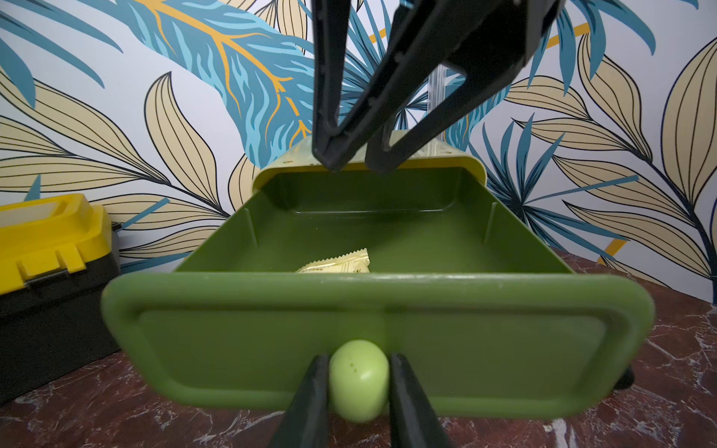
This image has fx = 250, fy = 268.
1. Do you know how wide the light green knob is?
Approximately 1.9 cm.
